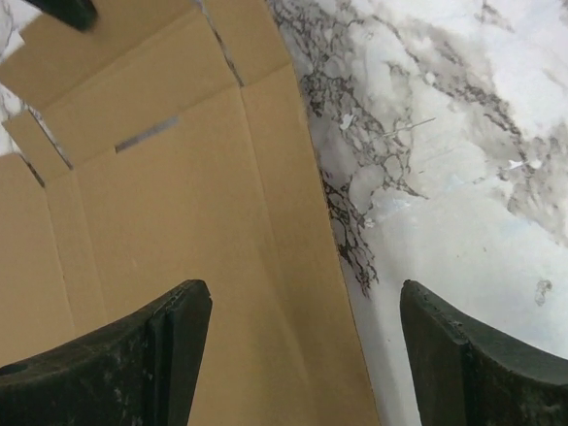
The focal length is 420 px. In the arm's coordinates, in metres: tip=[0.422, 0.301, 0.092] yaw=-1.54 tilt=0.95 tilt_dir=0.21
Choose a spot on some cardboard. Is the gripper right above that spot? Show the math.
Cardboard: pixel (48, 247)
Where the gripper would land: (324, 283)
Gap right in the picture ≈ -0.185 m
Gap up in the picture ≈ 0.019 m
Picture right, in the arm's axes = (cos(yaw), sin(yaw)) = (cos(-1.54), sin(-1.54)) = (0.031, -1.000)
Picture up, in the arm's axes = (-sin(yaw), cos(yaw)) = (1.000, 0.031)
Move = gap right · picture right + gap up · picture up = -0.185 · (0.031, -1.000) + 0.019 · (1.000, 0.031) = (0.013, 0.186) m
Goal = tip + move = (0.422, 0.301) + (0.013, 0.186) = (0.435, 0.487) m
Distance to move = √(0.013² + 0.186²) = 0.186 m
Lined up (within 0.02 m)? 0.186 ≥ 0.02, so no
